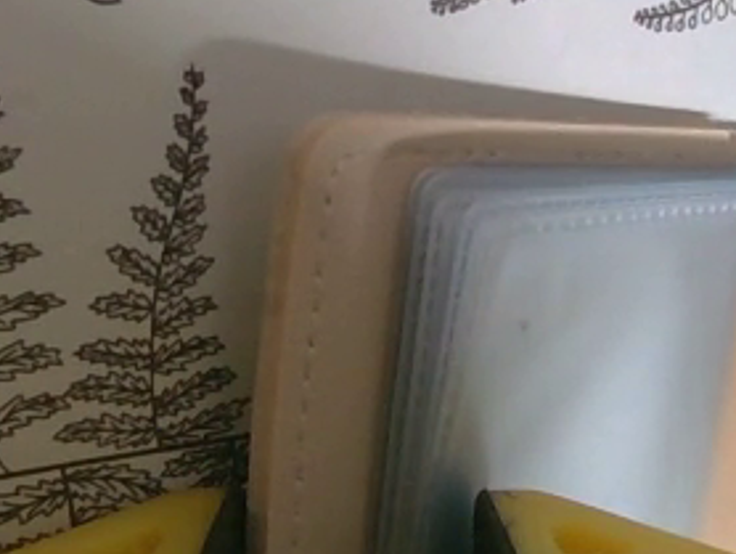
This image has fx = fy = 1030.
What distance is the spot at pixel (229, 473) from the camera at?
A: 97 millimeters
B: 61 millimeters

A: 97 millimeters

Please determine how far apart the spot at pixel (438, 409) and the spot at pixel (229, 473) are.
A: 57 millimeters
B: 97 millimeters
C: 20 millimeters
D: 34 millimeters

C: 20 millimeters

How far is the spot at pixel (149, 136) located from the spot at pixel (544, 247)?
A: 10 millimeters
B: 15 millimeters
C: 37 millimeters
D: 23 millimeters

C: 37 millimeters

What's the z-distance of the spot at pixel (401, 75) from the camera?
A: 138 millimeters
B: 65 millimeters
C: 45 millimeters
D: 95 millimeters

D: 95 millimeters

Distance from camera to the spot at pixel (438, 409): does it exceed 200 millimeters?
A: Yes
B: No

B: No

